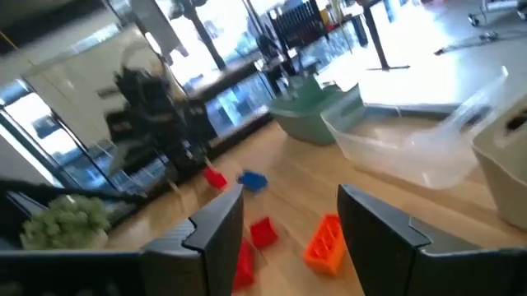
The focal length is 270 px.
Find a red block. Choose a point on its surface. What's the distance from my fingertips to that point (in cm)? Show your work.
Where the fingertips would meet: pixel (294, 194), depth ~ 10.9 cm
Red block: pixel (264, 235), depth ~ 34.7 cm
Ahead = object depth - fingertip depth = 34.7 - 10.9 = 23.8 cm
Right of the fingertips ~ -1.5 cm
Down from the fingertips ~ 9.4 cm
Distance = sqrt(ahead**2 + right**2 + down**2) = sqrt(23.8**2 + (-1.5)**2 + 9.4**2) = 25.6 cm
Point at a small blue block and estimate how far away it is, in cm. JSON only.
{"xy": [253, 180], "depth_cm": 48.9}
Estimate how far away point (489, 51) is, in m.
2.45
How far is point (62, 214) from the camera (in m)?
0.52
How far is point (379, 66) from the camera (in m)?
3.59
